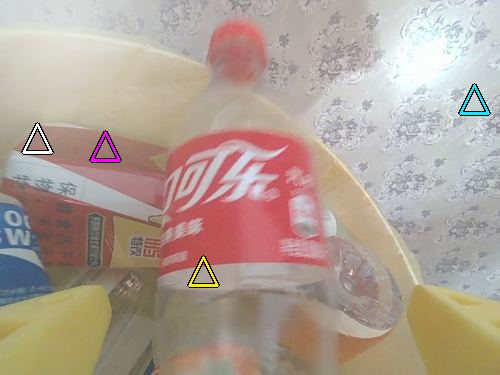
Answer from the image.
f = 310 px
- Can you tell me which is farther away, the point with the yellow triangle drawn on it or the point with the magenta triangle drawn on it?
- The point with the magenta triangle drawn on it
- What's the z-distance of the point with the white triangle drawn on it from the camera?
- Roughly 148 mm
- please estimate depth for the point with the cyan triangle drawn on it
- Roughly 308 mm
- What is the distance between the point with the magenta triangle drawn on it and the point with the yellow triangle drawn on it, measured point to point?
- Roughly 100 mm
